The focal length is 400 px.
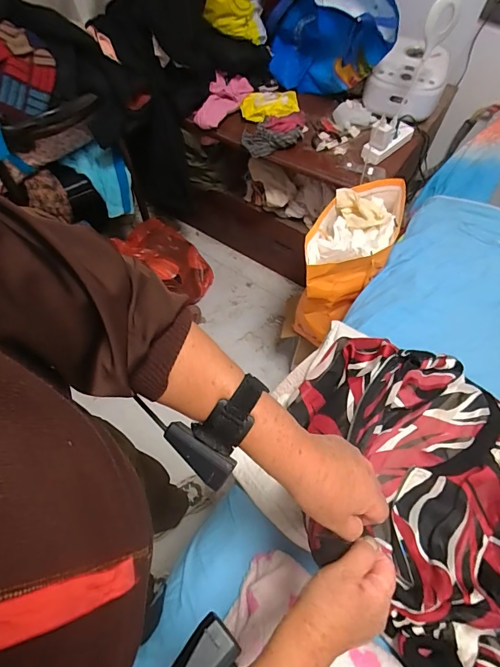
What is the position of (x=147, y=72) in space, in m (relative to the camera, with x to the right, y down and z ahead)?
(-0.268, -0.685, 1.020)

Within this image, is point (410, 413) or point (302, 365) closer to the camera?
point (410, 413)

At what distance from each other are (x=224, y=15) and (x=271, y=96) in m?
0.224

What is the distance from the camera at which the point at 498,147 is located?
1.086 meters

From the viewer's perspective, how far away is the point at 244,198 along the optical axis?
134.4cm

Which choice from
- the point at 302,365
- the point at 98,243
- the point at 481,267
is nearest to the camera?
the point at 98,243

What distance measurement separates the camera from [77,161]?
1.191m

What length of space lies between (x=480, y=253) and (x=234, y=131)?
2.408 ft

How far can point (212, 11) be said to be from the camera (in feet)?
3.294

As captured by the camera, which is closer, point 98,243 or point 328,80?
point 98,243

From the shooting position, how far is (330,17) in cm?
97.7

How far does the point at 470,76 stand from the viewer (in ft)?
4.068

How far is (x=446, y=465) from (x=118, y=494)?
56.8 cm

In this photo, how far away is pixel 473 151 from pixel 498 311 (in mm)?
524

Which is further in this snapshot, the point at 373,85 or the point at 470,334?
the point at 373,85

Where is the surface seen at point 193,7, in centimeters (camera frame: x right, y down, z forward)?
(-14.3, -82.0, 98.2)

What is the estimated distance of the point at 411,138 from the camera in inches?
43.22

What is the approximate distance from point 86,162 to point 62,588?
1.236m

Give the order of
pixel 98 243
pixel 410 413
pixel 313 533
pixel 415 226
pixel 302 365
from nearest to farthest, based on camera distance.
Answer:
pixel 98 243
pixel 313 533
pixel 410 413
pixel 302 365
pixel 415 226

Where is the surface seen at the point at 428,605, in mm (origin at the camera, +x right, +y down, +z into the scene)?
(239, 365, 544)

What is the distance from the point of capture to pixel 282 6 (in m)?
1.055

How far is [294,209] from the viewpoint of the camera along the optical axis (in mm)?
1276

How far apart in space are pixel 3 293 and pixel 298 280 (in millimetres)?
1423
